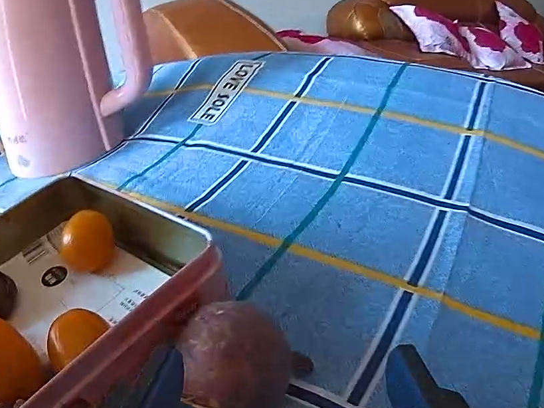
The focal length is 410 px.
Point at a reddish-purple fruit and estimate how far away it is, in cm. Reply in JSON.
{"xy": [238, 362], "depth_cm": 13.4}
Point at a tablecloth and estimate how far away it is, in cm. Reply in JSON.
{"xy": [509, 201], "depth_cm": 24.3}
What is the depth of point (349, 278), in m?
0.22
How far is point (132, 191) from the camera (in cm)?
30.5
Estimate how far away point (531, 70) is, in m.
2.02
